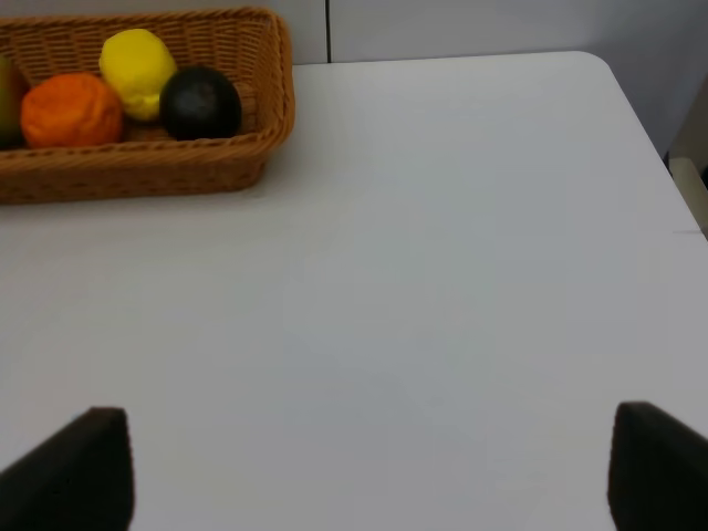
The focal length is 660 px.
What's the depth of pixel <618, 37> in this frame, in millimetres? It's 660 mm away.
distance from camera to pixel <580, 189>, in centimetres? Depth: 53.3 cm.
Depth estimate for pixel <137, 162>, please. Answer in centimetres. 46.5 cm or so.
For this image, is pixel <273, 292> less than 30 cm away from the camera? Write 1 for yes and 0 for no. 0
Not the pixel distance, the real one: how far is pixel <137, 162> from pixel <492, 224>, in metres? ~0.262 m
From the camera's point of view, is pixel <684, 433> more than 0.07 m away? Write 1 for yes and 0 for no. 1
